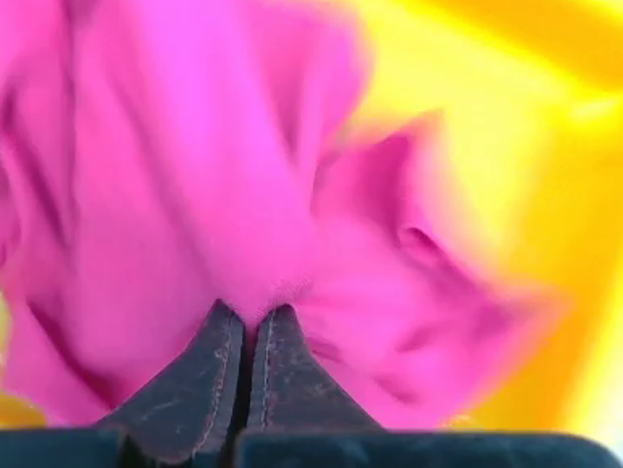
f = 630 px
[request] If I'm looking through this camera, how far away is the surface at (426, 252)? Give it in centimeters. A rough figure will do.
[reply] That's 24 cm.
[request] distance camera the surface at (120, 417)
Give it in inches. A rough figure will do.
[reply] 3 in, roughly.
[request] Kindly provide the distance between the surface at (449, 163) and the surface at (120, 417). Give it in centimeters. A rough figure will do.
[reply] approx 24 cm
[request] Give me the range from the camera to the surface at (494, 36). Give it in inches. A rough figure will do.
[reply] That's 11 in.
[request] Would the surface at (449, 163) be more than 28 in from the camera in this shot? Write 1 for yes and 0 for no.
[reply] 0
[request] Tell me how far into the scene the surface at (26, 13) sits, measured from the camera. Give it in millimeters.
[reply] 228 mm or so.
